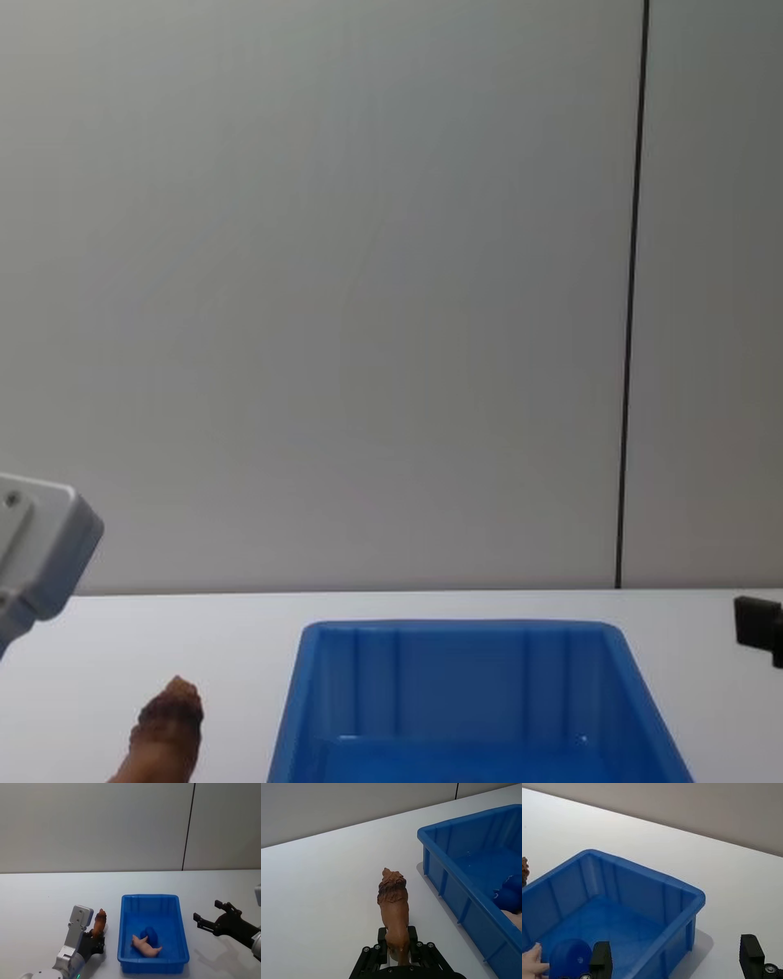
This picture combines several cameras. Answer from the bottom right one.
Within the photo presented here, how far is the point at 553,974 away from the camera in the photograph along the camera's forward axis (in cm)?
30.9

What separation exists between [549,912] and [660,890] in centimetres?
13.7

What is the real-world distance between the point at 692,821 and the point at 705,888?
6.93 inches

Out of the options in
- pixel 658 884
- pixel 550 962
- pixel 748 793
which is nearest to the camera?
pixel 550 962

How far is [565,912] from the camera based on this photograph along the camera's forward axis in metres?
0.396

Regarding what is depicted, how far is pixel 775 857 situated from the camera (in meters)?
0.488

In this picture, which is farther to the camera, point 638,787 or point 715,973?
point 638,787

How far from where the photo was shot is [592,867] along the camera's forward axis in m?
0.407

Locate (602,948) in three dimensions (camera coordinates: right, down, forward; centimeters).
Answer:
(-2.6, 3.6, 16.6)

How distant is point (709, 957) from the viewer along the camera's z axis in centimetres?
34.4

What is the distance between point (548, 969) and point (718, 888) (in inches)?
9.70

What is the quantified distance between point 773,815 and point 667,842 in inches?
7.20

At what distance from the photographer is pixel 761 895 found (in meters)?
0.423

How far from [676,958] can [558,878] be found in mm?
167

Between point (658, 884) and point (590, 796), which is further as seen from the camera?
point (590, 796)

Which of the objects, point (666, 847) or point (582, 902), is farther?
point (666, 847)

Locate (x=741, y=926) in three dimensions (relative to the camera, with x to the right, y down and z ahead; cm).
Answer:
(11.1, 5.6, 38.0)

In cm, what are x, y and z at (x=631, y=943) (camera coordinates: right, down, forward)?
(-2.3, 7.4, 36.6)

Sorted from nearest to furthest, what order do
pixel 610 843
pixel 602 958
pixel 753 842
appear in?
pixel 602 958, pixel 753 842, pixel 610 843

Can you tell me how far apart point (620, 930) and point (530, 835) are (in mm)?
329

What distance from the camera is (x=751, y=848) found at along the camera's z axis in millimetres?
527

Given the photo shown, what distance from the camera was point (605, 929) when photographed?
1.261 ft

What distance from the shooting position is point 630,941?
368 millimetres
